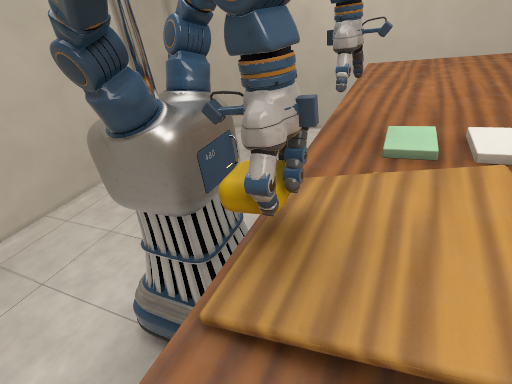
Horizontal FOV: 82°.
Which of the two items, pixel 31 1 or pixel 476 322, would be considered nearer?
pixel 476 322

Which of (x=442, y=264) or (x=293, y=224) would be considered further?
(x=293, y=224)

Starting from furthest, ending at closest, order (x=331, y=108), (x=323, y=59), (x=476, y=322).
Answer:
(x=331, y=108) > (x=323, y=59) > (x=476, y=322)

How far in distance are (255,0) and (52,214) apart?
8.115 ft

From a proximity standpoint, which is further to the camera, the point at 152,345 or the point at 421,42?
the point at 421,42

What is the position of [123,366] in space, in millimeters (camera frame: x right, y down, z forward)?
(-490, 646, 1092)

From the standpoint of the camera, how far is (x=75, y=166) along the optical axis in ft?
7.691

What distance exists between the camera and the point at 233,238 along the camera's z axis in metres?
1.043

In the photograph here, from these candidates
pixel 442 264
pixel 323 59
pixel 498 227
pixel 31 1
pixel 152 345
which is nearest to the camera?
pixel 442 264

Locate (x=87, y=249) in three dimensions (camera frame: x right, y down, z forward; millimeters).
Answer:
(-999, 341, 1750)

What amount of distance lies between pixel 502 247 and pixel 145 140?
67.7cm

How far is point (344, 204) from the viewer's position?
426 millimetres

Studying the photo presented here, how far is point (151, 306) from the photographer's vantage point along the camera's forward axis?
3.562 ft

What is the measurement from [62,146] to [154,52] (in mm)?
1341

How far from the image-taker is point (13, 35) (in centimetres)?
188.9

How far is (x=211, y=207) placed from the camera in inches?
36.81

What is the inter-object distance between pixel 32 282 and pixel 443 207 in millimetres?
1911

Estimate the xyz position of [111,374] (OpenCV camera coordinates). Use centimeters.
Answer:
(-52.5, 66.3, 107.2)

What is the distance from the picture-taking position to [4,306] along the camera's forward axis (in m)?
1.439

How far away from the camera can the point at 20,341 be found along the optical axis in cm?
125.0

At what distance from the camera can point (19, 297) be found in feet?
4.850

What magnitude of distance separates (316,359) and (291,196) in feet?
0.859

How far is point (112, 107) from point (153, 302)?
2.418 ft
